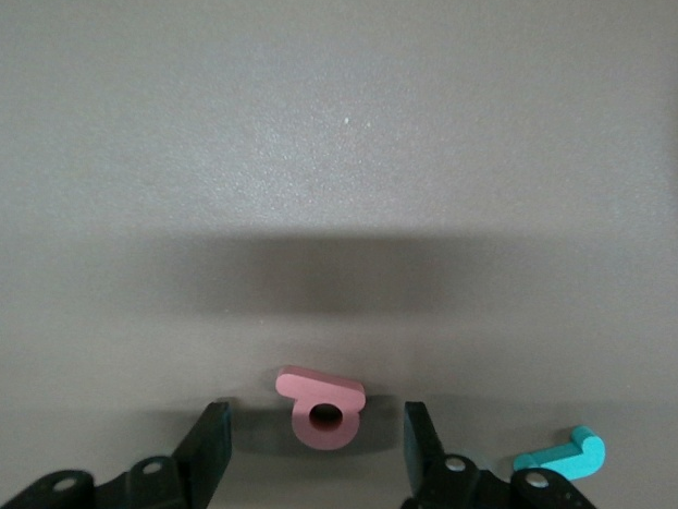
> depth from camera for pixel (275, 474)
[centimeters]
15.8 cm.
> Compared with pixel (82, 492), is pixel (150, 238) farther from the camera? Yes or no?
Yes.
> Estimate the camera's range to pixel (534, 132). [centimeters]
14.9 cm.
